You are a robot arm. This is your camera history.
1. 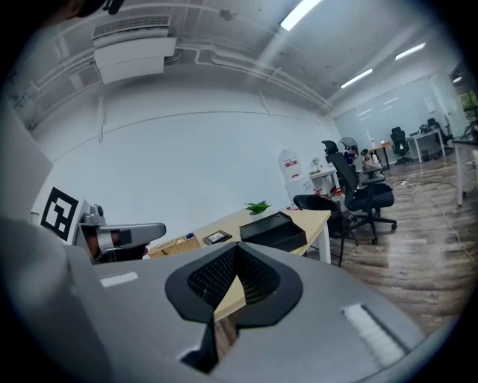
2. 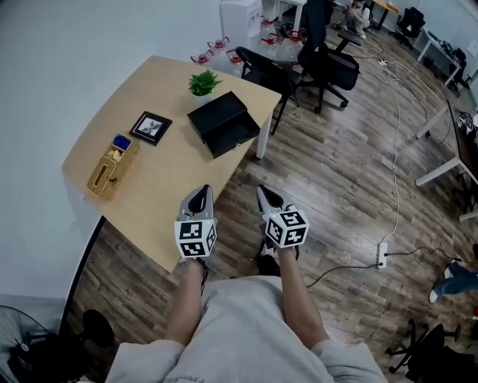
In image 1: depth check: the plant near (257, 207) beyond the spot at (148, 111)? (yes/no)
no
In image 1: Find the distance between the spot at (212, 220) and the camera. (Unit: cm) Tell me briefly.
119.1 centimeters.
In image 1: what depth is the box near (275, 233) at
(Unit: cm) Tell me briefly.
Approximately 46.5 centimeters.
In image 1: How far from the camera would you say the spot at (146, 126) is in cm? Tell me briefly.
Roughly 97.9 centimeters from the viewpoint.
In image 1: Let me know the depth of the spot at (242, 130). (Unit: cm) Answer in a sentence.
Its depth is about 157.0 centimeters.
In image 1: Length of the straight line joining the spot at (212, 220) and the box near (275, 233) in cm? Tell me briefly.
Close to 86.7 centimeters.
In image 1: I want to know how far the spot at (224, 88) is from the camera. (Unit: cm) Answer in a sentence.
That's 157.1 centimeters.
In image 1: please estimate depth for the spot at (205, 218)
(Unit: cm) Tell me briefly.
115.7 centimeters, roughly.
